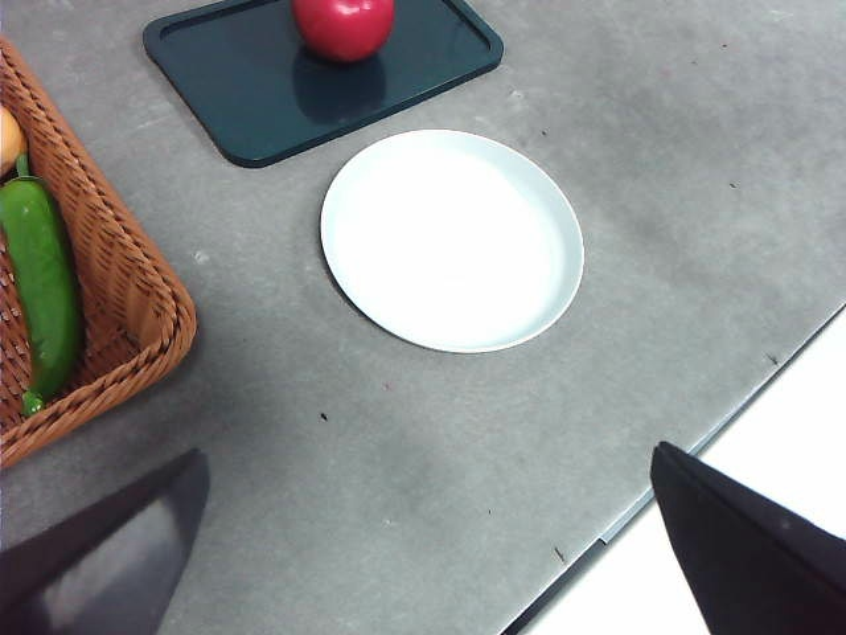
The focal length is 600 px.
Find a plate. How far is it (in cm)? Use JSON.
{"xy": [451, 237], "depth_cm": 43.5}
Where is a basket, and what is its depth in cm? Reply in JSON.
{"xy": [136, 303], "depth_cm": 33.3}
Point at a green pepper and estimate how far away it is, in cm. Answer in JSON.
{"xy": [31, 221], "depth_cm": 34.1}
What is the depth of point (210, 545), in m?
0.321
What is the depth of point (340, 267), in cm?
40.1
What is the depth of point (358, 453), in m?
0.356
